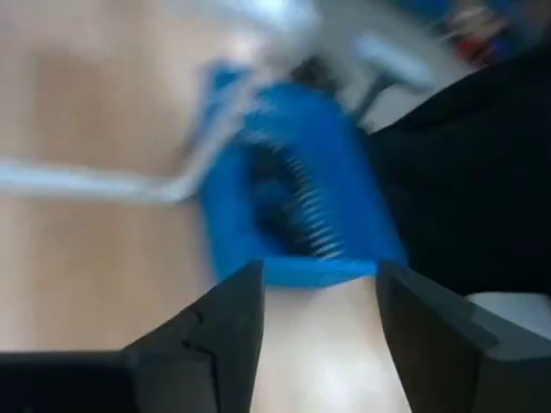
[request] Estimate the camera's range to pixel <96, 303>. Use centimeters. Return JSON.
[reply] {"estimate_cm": 18.2}
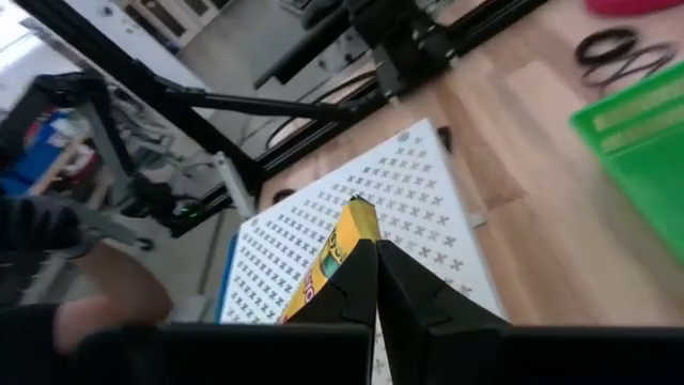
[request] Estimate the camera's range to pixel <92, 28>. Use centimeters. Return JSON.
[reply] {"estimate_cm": 49.4}
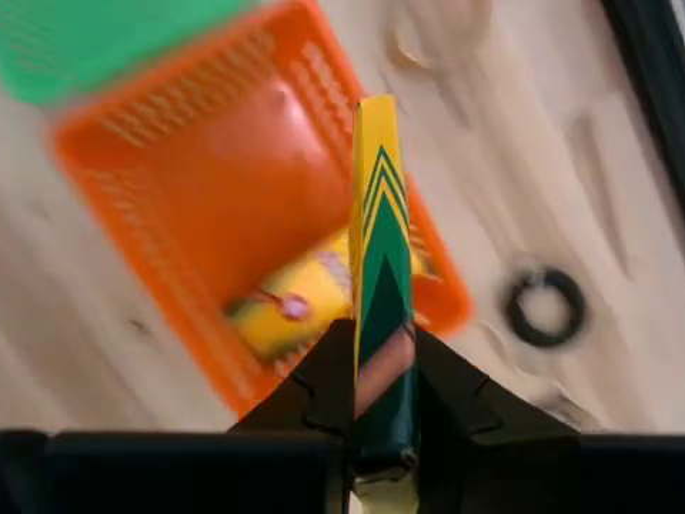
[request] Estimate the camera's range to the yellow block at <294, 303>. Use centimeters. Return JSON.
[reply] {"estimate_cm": 22.0}
